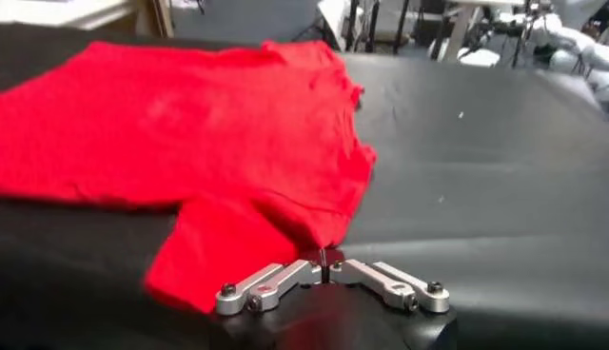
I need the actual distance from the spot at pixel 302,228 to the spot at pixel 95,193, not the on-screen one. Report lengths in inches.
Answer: 8.0 in
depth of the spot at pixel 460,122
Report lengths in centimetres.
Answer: 47.7 cm
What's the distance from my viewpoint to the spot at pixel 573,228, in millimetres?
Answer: 318 mm
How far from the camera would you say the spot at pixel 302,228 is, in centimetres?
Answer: 27.9 cm
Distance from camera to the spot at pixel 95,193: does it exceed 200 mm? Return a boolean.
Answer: true
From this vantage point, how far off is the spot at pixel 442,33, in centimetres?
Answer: 215.6 cm
